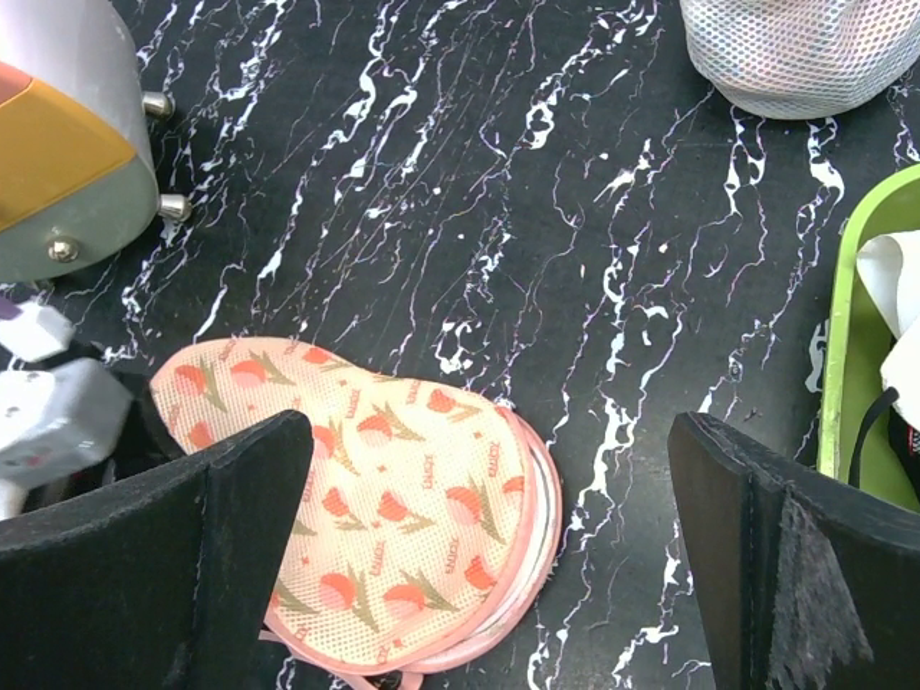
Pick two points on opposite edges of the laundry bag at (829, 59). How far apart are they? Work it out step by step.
Real size ≈ 14.0 cm
Edge pixels: (692, 59), (914, 59)
Size in pixels = 914 - 692 = 222 px
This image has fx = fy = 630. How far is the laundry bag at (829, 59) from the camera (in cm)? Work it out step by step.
Depth = focal length · real size / size in pixels = 630 · 14.0 / 222 = 39.7 cm
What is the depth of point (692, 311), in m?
0.425
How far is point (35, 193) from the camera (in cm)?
45.5
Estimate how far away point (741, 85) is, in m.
0.414
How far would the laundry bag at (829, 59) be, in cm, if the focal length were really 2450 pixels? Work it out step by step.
Depth = focal length · real size / size in pixels = 2450 · 14.0 / 222 = 154.5 cm
